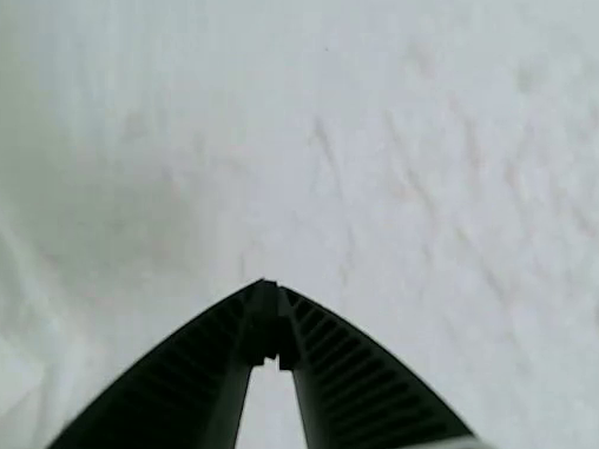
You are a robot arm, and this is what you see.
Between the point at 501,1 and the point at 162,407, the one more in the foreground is the point at 162,407.
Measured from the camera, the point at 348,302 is 18cm away.
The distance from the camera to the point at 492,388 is 18cm.
